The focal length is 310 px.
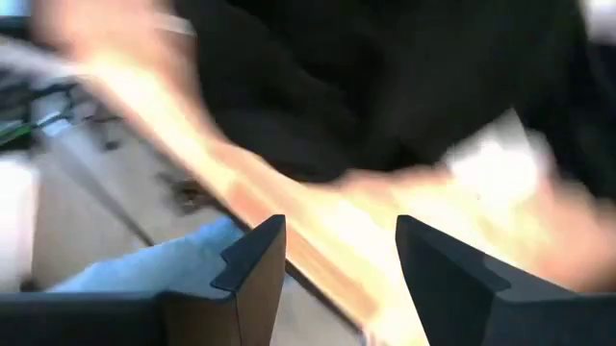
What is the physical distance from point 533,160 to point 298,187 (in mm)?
259

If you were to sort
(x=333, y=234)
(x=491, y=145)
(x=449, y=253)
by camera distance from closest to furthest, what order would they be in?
(x=449, y=253)
(x=491, y=145)
(x=333, y=234)

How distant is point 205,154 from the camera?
1.563 feet

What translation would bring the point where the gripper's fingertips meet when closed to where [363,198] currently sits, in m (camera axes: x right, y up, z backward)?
(0.053, -0.011, -0.270)

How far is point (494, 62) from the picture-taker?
9.01 inches

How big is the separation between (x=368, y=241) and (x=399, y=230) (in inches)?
11.99

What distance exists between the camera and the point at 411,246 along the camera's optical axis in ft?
0.299

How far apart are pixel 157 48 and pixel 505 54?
44.3 cm

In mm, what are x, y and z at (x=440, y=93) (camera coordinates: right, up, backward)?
(98, 61, -234)

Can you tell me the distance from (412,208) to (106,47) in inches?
21.06

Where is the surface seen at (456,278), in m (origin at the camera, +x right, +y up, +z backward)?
(0.032, -0.023, -0.069)

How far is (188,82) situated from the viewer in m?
0.446

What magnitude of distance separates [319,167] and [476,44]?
0.490ft

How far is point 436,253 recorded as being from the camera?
77 millimetres

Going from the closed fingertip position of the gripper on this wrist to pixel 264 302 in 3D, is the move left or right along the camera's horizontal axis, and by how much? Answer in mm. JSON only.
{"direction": "left", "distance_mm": 22}

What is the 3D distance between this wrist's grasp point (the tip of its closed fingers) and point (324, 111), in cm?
15.1

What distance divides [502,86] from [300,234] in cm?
30.0

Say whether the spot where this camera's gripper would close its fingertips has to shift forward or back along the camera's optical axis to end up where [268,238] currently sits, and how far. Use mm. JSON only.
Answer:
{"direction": "back", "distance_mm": 26}

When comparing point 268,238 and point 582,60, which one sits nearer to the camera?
point 268,238

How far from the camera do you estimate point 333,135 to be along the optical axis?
24.9 centimetres

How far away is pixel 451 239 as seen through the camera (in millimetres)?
83

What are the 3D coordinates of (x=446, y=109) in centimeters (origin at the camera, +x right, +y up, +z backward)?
(10.5, 5.0, -24.1)

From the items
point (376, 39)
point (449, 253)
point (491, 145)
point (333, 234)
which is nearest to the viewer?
point (449, 253)

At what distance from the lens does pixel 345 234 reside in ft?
1.334

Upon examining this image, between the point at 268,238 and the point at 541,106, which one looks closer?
the point at 268,238

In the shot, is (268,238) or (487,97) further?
(487,97)

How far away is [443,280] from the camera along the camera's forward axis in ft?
0.244
